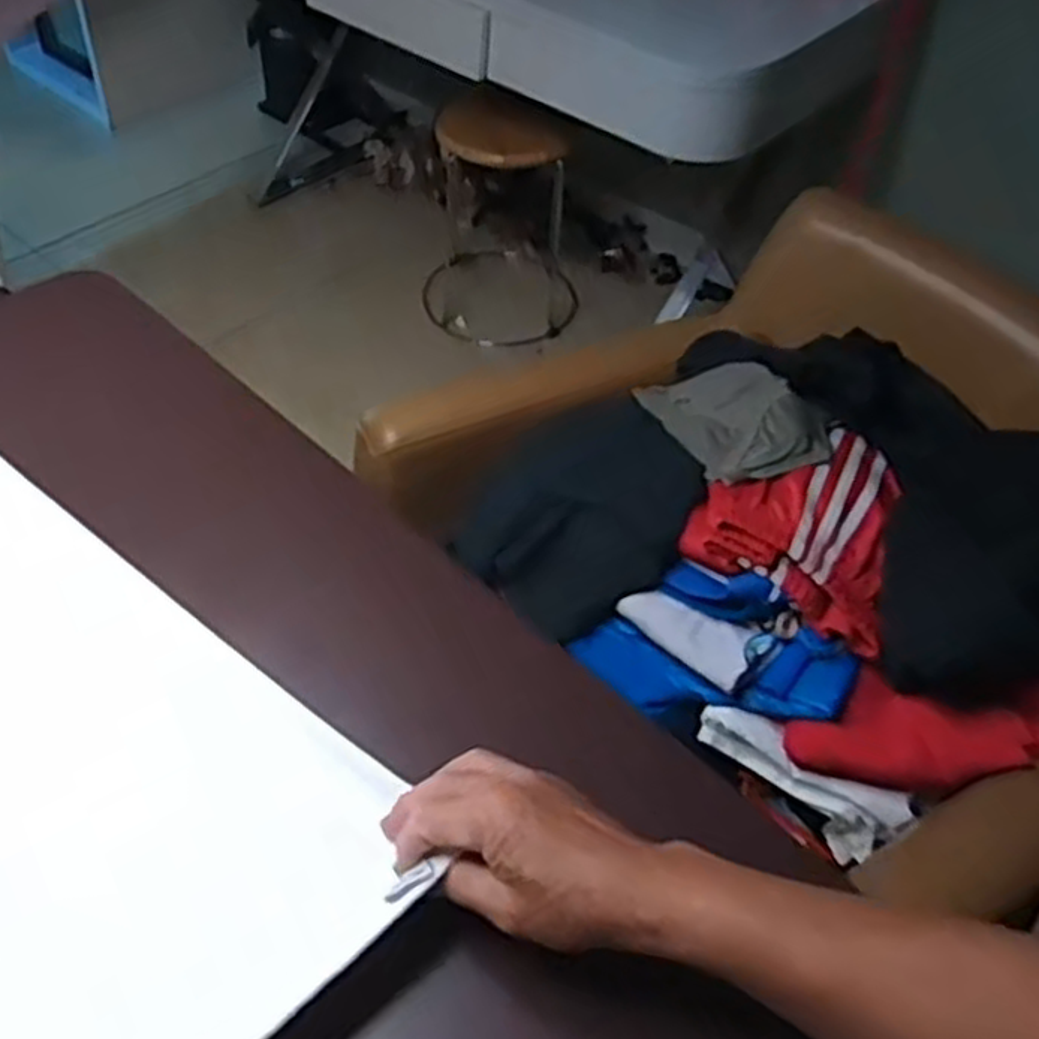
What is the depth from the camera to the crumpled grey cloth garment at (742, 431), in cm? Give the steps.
Edge pixels: (649, 415), (823, 415)
Physical size across the line of sight ≈ 17.2 cm
Size in pixels = 823 - 649 = 174 px
Focal length ≈ 990 px
Depth = focal length × physical size / size in pixels = 990 × 17.2 / 174 = 97.9 cm
